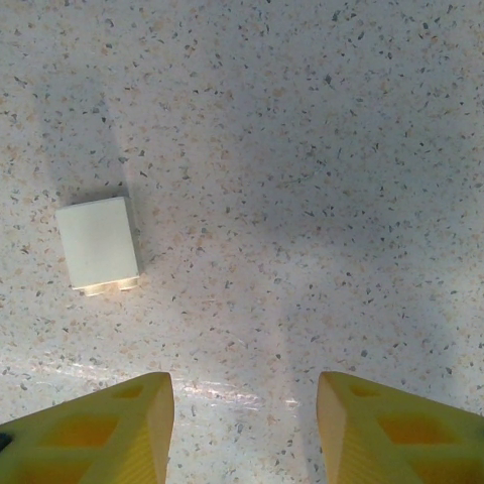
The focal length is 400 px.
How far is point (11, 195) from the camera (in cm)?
19.0
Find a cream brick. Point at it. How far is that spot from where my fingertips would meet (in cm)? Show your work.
Where the fingertips would meet: pixel (245, 392), depth ~ 9.3 cm
Cream brick: pixel (98, 245), depth ~ 18.0 cm
Ahead = object depth - fingertip depth = 18.0 - 9.3 = 8.7 cm
Right of the fingertips ~ -6.6 cm
Down from the fingertips ~ -3.5 cm
Straight-line distance = sqrt(ahead**2 + right**2 + down**2) = sqrt(8.7**2 + (-6.6)**2 + (-3.5)**2) = 11.5 cm
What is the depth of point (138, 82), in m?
0.19
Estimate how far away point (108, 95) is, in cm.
19.1
